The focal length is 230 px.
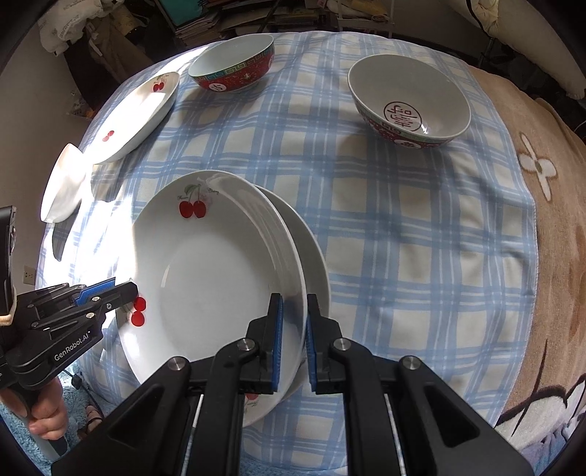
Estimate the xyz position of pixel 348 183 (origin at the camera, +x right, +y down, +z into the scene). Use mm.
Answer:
(47, -50, 180)

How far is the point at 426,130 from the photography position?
0.172 metres

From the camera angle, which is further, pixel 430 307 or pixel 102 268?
pixel 102 268

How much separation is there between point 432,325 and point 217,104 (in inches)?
12.61

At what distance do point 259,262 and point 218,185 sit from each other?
63 mm

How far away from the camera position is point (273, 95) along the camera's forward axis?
0.210m

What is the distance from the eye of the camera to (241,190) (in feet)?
0.467

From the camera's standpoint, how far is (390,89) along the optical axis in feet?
0.580

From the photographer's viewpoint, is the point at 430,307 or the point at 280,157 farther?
the point at 280,157

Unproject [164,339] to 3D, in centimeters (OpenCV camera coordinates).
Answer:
(-11.0, 8.3, 16.0)

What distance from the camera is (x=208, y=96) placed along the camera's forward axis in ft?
0.782

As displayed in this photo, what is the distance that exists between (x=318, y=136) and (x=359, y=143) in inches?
1.51

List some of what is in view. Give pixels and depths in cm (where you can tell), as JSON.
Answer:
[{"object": "brown blanket", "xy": [549, 219]}, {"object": "plain white bowl", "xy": [62, 186]}, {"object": "white cherry plate", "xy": [212, 278], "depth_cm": 16.2}]

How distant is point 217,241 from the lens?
0.166m

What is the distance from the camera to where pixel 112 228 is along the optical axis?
0.716 feet

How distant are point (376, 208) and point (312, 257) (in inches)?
2.83

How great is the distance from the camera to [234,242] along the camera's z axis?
0.160 m

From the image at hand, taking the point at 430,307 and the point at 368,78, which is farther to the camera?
the point at 368,78
